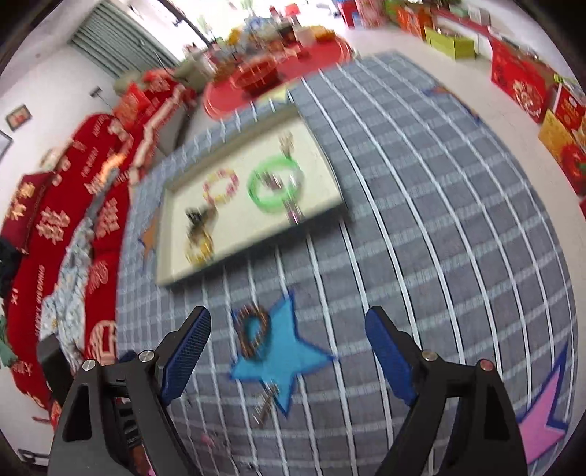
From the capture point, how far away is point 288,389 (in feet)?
0.658

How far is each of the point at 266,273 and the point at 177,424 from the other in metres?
0.287

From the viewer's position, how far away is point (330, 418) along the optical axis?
0.565 feet

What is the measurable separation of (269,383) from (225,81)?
1189 mm

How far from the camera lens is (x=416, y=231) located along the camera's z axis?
195 mm

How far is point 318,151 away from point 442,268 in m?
0.210

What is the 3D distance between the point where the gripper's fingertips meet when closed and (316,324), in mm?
95

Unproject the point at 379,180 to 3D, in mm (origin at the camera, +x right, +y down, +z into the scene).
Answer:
(104, -78, 228)

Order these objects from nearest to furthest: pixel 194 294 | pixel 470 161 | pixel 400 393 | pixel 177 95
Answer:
pixel 400 393 < pixel 470 161 < pixel 194 294 < pixel 177 95

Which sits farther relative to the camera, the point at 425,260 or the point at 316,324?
the point at 316,324

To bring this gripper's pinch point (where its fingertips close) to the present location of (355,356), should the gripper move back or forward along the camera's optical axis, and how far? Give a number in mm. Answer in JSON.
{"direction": "forward", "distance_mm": 57}

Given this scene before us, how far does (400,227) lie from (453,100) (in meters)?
0.236

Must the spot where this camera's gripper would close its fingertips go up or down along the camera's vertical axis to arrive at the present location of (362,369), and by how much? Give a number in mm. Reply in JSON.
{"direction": "down", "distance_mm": 74}

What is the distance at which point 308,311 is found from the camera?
22.0 cm

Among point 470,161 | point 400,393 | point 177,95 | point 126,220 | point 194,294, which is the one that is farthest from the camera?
point 177,95

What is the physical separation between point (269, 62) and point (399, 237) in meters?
0.793

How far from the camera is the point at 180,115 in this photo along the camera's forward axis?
5.326 feet

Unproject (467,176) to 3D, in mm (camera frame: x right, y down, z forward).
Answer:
(201, -82, 180)

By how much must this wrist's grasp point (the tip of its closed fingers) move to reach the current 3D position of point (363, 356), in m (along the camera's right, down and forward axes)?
(0.069, 0.061, 0.053)

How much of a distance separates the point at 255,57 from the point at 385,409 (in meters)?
1.230

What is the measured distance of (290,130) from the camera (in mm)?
316

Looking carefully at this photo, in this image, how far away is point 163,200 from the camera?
37.0 centimetres

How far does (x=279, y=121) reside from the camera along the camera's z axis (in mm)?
320

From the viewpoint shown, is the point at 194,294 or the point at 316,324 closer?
the point at 316,324

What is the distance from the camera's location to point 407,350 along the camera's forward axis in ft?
0.235

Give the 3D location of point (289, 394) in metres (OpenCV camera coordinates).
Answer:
(0.002, 0.149, 0.198)

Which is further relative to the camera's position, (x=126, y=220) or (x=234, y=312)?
(x=126, y=220)
